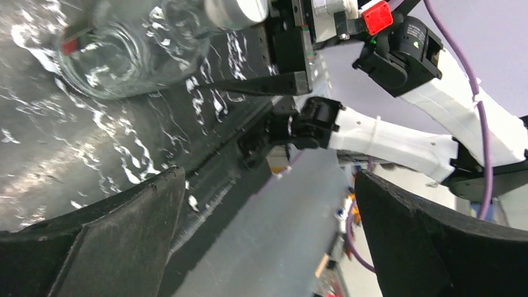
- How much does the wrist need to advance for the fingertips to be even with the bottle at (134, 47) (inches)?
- Roughly 5.2 inches ahead of the tips.
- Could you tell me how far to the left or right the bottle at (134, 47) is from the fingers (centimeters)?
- 11.5 centimeters left, more or less.
